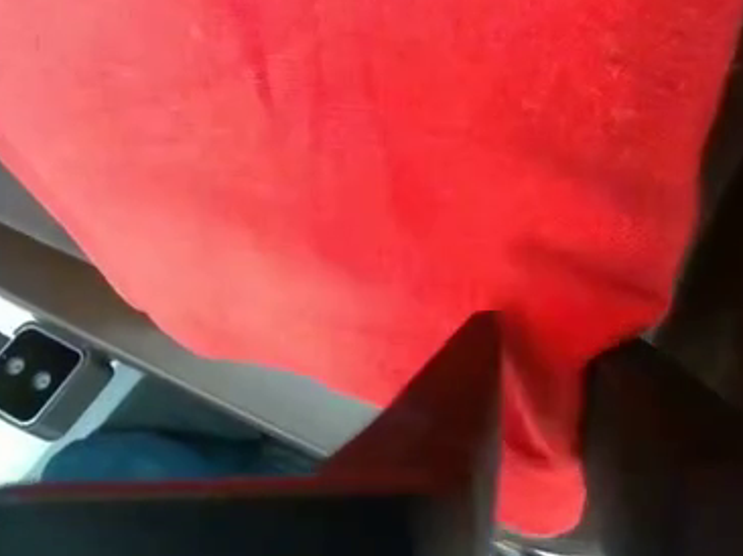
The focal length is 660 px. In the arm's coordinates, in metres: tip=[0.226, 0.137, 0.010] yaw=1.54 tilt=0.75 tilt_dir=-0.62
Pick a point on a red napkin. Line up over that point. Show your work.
Red napkin: at (338, 76)
Going straight down, the gripper lands at: (531, 333)
Error right in the image ≈ -0.030 m
Error up in the image ≈ 0.042 m
Image right, in the arm's axes = (cos(yaw), sin(yaw)) = (cos(1.54), sin(1.54)) = (0.031, 1.000)
Image up, in the arm's axes = (-sin(yaw), cos(yaw)) = (-1.000, 0.031)
Move = error right × image right + error up × image up = -0.030 × (0.031, 1.000) + 0.042 × (-1.000, 0.031) = (-0.043, -0.029) m
New position = tip + move = (0.226, 0.137) + (-0.043, -0.029) = (0.183, 0.108) m
Length of the move = √((-0.043)² + (-0.029)²) = 0.052 m
Already lined up (within 0.02 m)? 0.052 ≥ 0.02, so no
